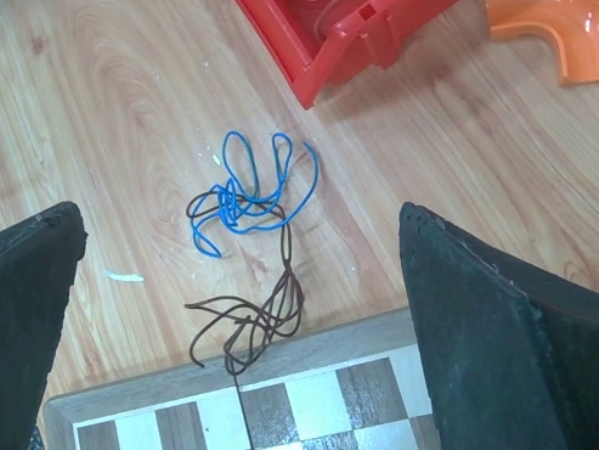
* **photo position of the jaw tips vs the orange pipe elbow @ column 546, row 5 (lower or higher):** Lower.
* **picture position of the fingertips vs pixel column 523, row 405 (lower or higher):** Higher.
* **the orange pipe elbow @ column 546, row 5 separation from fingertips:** 23.4 cm.
